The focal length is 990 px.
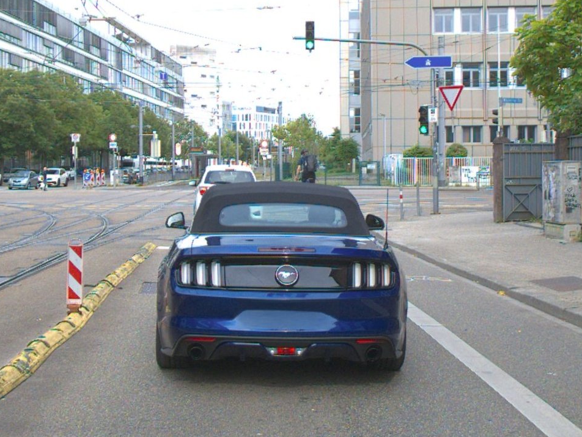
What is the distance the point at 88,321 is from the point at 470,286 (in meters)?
5.56

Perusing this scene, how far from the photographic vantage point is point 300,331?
6.53 m

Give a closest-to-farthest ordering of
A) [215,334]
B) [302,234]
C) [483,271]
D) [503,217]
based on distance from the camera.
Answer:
[215,334] < [302,234] < [483,271] < [503,217]

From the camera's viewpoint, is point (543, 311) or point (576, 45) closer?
point (543, 311)

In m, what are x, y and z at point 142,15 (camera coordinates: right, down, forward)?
(-4.01, -5.20, 26.30)

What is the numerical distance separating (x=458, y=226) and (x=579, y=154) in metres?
4.80

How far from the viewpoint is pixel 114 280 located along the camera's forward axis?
12742mm

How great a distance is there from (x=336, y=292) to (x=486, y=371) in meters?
1.80

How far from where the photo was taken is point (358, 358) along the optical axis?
261 inches

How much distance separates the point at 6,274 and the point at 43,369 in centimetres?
697

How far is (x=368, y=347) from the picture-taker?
6.35 meters

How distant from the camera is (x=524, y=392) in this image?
7.04m

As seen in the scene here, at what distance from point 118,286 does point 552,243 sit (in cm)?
825

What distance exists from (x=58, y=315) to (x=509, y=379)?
190 inches

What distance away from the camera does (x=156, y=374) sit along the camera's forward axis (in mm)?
7549

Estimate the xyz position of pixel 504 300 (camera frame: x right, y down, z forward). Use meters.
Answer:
(2.54, 0.93, 11.84)

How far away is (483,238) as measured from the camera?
19359 mm

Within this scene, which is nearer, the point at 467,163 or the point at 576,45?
the point at 576,45

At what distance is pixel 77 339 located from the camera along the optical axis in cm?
882

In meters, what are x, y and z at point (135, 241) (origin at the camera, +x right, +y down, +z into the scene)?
(-3.11, 0.44, 19.80)

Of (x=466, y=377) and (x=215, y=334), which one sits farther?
(x=466, y=377)

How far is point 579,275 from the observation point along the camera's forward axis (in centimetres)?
1309

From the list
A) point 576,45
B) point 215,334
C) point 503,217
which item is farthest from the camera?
point 576,45
